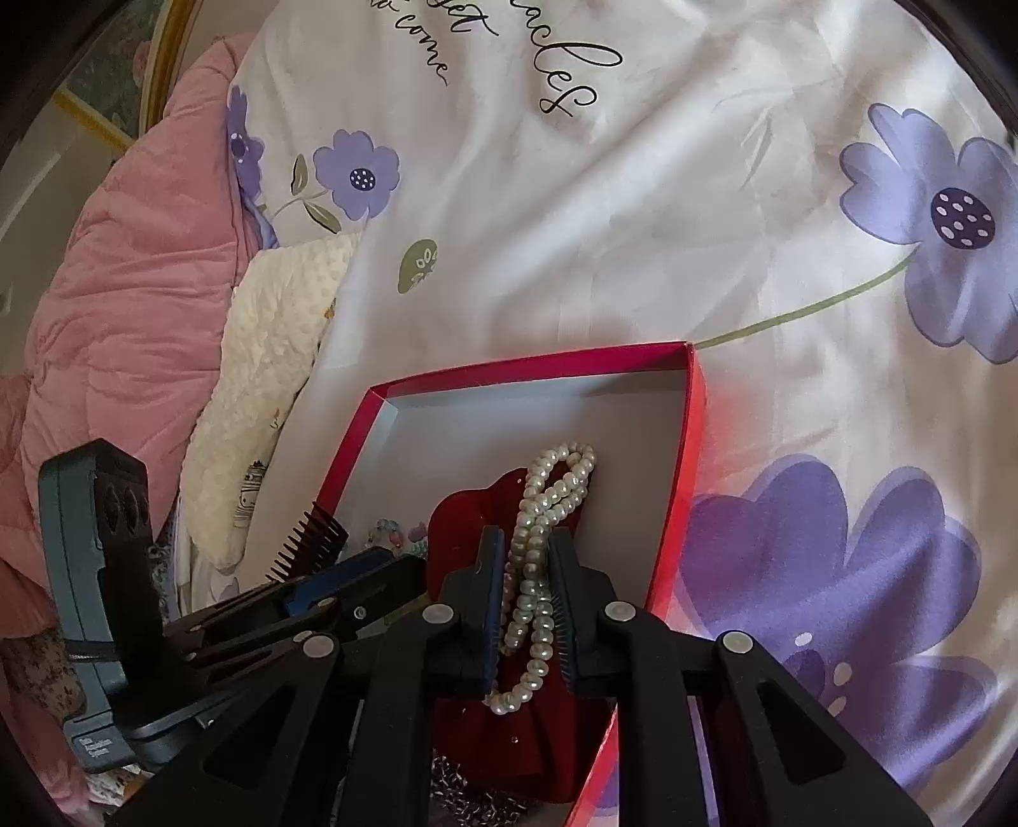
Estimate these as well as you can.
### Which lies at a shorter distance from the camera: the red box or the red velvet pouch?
red velvet pouch

